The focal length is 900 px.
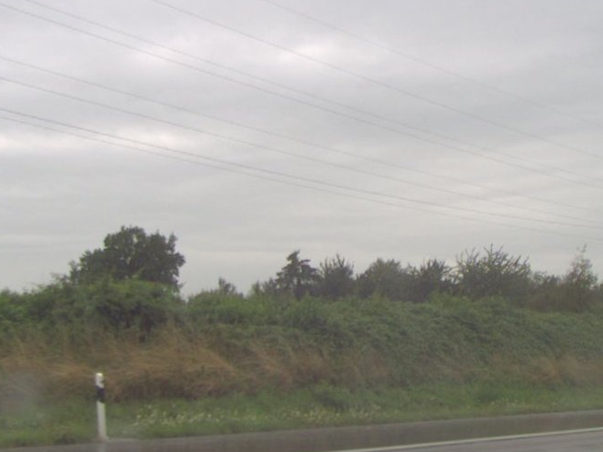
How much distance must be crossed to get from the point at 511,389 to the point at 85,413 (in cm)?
1333

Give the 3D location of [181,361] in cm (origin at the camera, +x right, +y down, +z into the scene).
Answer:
(-262, 282, 1937)

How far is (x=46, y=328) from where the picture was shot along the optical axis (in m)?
19.8

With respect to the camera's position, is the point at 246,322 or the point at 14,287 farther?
the point at 246,322

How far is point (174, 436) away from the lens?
50.1 feet

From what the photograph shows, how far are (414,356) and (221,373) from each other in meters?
6.64

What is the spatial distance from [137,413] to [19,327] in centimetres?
363

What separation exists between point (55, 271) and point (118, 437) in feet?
24.1

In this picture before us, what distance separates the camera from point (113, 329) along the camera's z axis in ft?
66.2

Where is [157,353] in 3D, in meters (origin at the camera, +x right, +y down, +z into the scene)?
(-3.22, 2.73, 19.99)

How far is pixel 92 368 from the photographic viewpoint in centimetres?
1802

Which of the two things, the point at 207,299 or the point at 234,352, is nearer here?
the point at 234,352

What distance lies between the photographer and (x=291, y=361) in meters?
22.0

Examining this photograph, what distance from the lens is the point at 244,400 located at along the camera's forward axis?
19437 mm

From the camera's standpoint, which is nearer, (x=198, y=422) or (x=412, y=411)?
(x=198, y=422)

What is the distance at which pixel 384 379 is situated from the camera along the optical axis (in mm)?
23200

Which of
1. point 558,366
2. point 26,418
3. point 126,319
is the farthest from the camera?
point 558,366

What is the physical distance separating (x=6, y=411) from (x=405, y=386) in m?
11.0

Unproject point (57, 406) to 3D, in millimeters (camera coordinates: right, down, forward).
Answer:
(-4554, 3249, 16534)

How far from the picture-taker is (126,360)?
756 inches

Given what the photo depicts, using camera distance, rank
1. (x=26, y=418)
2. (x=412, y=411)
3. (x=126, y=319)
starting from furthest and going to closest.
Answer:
(x=126, y=319) → (x=412, y=411) → (x=26, y=418)

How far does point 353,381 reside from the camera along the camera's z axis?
2237cm

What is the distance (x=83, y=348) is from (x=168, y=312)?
354cm
